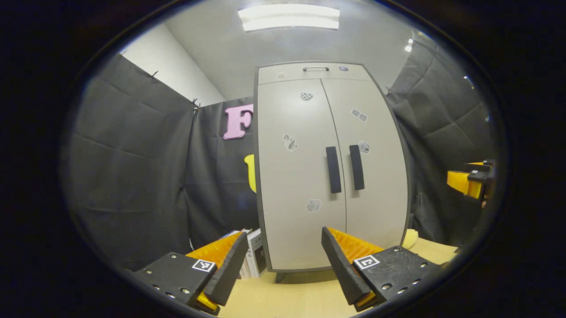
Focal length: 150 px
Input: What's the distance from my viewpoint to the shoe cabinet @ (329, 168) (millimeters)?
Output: 398
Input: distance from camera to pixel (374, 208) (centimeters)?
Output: 39.2
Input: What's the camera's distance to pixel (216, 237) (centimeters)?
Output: 88.3
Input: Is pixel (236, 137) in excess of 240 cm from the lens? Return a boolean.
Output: false
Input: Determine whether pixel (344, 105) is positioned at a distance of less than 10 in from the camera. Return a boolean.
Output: false
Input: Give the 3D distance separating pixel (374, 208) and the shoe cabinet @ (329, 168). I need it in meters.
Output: 0.240
